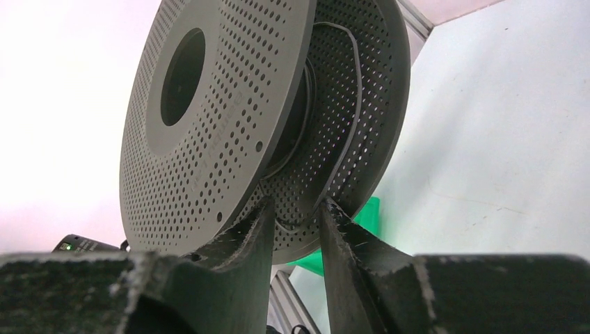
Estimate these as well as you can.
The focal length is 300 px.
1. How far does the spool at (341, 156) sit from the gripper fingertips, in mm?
32
